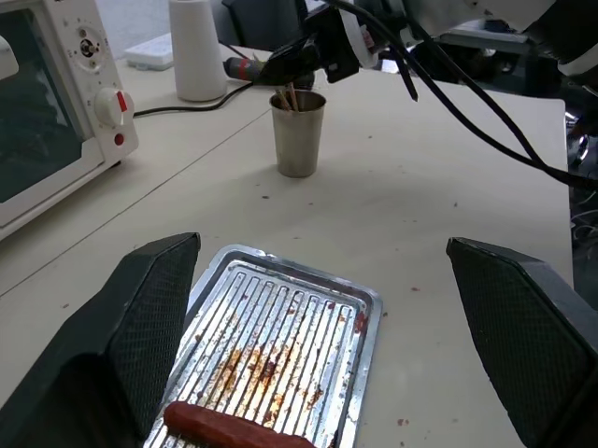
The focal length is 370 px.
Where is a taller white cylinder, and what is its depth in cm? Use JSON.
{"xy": [200, 78], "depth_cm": 55.9}
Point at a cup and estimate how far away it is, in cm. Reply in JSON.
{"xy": [297, 130], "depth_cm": 38.0}
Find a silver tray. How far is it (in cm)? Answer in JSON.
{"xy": [275, 354], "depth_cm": 25.4}
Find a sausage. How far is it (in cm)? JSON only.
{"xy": [202, 425], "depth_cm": 21.1}
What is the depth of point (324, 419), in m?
0.221
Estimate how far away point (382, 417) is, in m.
0.228
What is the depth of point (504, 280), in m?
0.077
